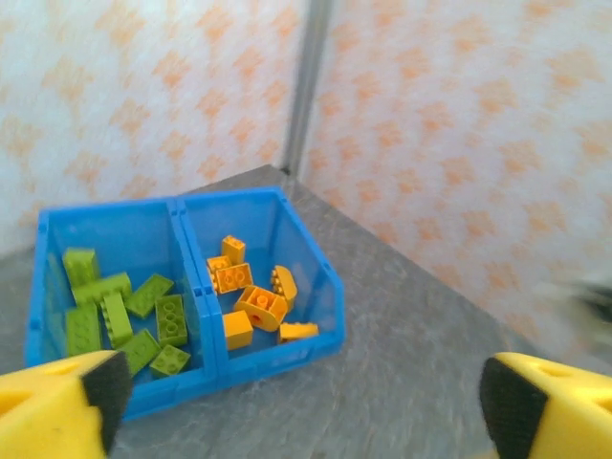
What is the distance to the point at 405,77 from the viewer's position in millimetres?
614

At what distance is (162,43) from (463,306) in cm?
59.9

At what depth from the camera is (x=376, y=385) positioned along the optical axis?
0.463m

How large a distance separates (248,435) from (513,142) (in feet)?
1.689

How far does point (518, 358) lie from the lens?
84 mm

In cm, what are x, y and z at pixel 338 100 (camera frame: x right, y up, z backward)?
(7.1, 25.1, -72.6)

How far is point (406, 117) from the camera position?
0.637 meters

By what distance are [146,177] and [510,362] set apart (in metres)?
0.635

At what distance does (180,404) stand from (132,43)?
18.00 inches

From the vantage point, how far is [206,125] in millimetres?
656

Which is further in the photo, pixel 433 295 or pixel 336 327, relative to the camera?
pixel 433 295

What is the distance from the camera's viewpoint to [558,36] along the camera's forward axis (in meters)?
0.455

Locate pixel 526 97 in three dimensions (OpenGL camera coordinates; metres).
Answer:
(0.303, 0.179, -0.501)

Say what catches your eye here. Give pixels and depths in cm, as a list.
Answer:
- blue bin [282,351]: 41.5 cm

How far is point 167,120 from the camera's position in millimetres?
597

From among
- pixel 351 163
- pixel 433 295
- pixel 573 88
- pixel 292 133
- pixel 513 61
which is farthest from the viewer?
pixel 292 133

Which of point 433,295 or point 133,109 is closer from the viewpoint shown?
point 133,109

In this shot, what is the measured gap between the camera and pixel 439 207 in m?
0.653
